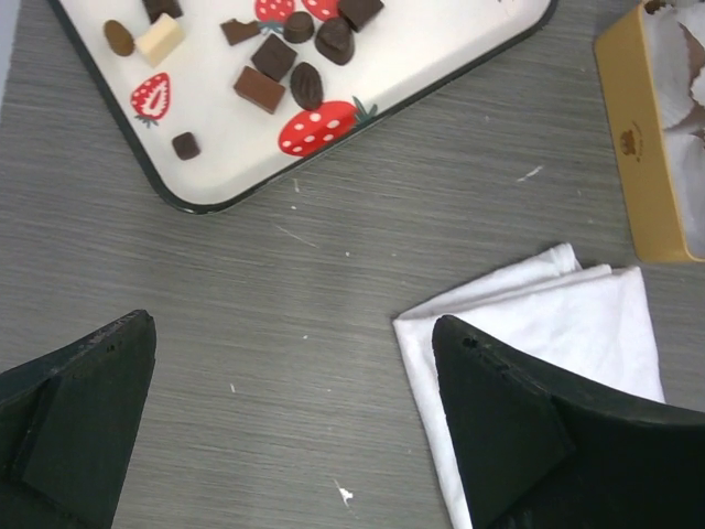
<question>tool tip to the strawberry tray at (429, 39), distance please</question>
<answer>about 0.321m</answer>
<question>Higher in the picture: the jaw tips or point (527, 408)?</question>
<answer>the jaw tips</answer>
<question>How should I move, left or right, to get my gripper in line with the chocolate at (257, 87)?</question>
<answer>left</answer>
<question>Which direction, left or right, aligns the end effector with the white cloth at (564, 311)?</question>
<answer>right</answer>
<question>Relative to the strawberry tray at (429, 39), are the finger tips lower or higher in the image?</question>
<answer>lower</answer>
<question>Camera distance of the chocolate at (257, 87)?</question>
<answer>about 0.361m</answer>
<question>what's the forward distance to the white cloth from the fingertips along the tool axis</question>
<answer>about 0.121m</answer>
